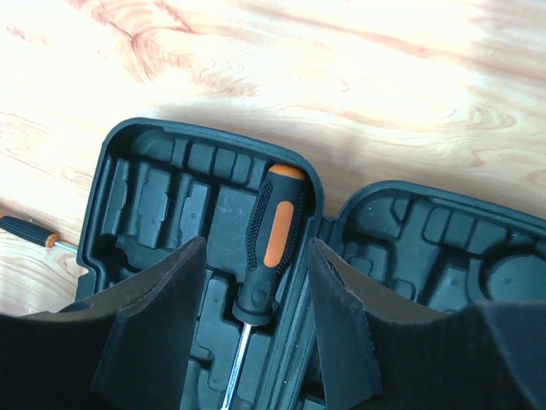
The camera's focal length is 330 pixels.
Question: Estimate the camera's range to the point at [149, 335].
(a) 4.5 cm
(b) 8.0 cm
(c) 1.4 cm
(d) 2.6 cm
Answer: (b)

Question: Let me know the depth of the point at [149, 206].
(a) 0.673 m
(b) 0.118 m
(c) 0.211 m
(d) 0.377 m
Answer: (c)

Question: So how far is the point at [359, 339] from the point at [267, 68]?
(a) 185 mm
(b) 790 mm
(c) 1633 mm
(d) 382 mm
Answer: (a)

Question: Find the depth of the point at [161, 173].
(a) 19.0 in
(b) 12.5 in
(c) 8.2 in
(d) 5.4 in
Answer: (c)

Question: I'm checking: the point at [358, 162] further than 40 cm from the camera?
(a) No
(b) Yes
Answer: (a)

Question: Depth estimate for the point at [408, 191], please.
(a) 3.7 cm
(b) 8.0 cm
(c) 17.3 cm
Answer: (c)

